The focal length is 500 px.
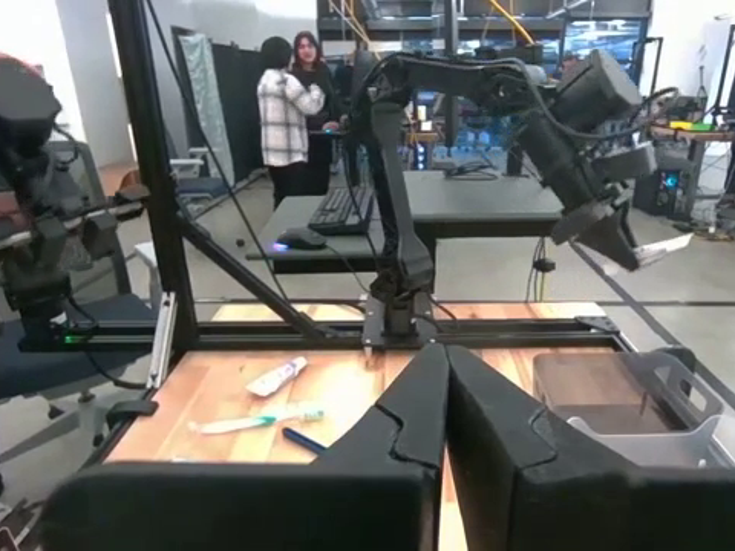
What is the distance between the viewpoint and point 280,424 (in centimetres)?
66.0

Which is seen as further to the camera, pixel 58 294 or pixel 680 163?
pixel 680 163

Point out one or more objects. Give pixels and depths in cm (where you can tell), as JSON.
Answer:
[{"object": "table", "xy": [493, 199], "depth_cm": 123.7}, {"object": "tube", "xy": [665, 247]}]

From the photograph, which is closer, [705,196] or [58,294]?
[58,294]

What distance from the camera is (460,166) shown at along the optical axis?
1597 mm

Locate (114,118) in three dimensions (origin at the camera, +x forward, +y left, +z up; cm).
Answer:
(508.8, 249.7, 155.5)

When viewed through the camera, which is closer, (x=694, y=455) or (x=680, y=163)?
(x=694, y=455)

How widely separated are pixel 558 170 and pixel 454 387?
0.522 metres

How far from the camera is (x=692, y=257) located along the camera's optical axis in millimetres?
3580

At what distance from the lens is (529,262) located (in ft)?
11.760

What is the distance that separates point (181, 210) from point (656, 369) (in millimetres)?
729

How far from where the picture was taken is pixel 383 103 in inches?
28.69

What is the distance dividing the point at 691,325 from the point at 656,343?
0.372m

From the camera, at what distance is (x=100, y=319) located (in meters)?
1.001

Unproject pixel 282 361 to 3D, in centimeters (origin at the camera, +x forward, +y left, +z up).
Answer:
(81.1, 13.5, -14.0)

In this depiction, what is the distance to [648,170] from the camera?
0.517 m

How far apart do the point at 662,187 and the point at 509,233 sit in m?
4.276

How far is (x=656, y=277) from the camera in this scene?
3270mm
